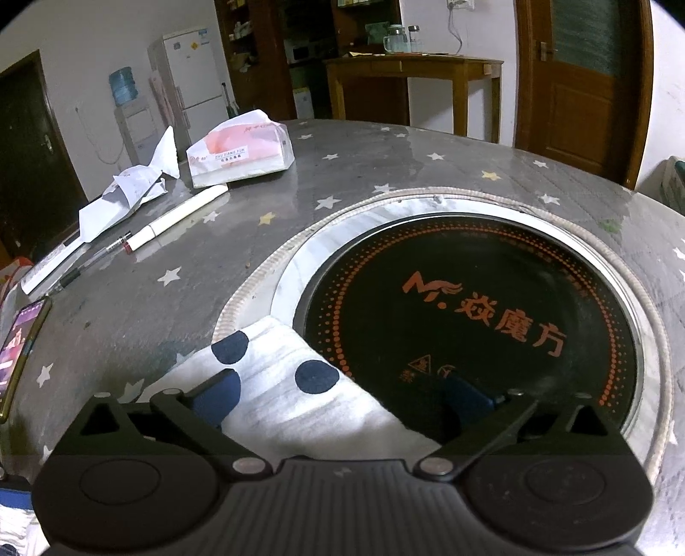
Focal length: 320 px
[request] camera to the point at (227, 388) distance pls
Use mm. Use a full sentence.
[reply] The distance from the camera to the point at (227, 388) comes out to 111 mm.
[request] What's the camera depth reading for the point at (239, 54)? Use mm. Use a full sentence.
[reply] The point at (239, 54) is at a depth of 2592 mm.
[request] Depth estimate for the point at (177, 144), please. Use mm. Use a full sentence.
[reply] By my estimate, the point at (177, 144) is 2640 mm from the camera.
